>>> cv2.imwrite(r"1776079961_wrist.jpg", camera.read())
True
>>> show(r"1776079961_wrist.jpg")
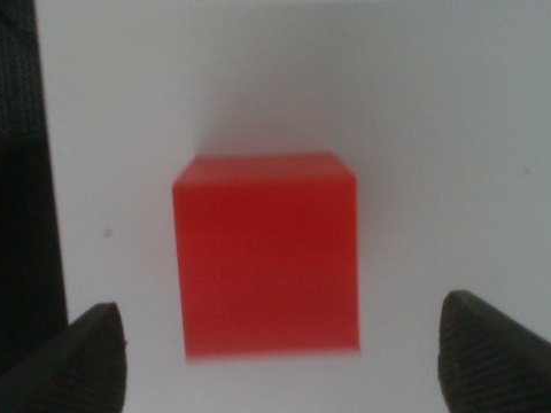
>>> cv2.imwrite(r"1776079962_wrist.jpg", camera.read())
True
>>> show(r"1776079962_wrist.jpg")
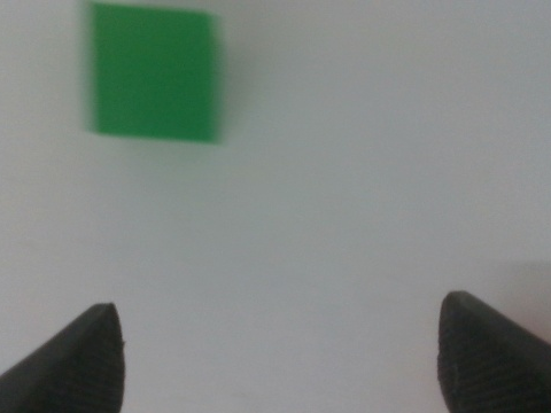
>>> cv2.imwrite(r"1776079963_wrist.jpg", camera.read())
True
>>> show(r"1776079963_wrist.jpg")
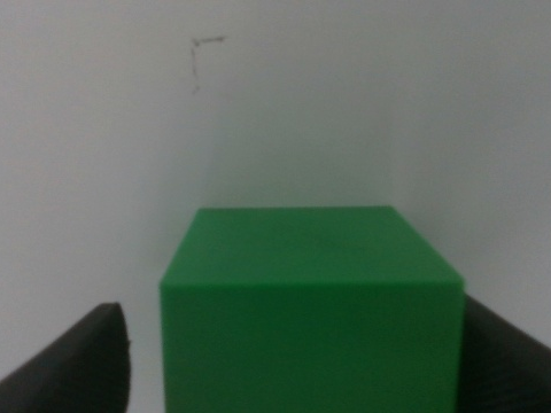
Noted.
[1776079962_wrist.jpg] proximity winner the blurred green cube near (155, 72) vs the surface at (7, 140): the blurred green cube near (155, 72)
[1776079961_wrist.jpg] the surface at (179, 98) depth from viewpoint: 18.4 centimeters
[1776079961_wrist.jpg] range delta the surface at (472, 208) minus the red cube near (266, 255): 5.3 centimeters
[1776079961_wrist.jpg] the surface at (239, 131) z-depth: 18.7 centimeters
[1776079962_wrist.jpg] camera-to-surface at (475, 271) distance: 28.3 centimeters
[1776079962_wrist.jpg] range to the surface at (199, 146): 25.8 centimeters
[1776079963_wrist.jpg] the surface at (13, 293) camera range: 14.2 centimeters
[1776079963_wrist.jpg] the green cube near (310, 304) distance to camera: 9.8 centimeters
